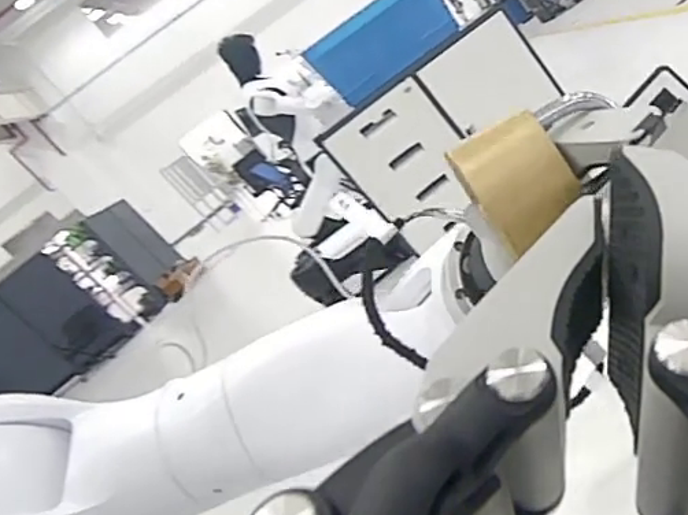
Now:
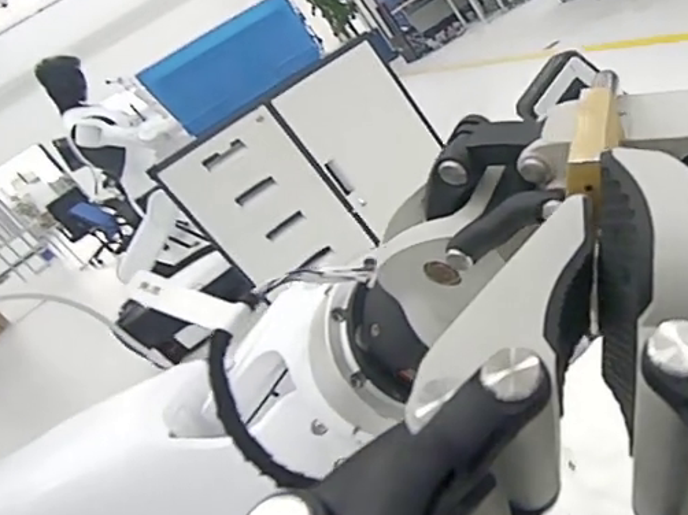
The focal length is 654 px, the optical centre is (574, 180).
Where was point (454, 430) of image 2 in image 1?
on the gripper
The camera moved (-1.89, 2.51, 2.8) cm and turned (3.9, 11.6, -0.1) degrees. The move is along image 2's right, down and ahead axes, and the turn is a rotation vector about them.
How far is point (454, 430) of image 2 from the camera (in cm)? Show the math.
Match in image 1: it moves with the camera, so can't triangulate
Depth: about 8.0 cm
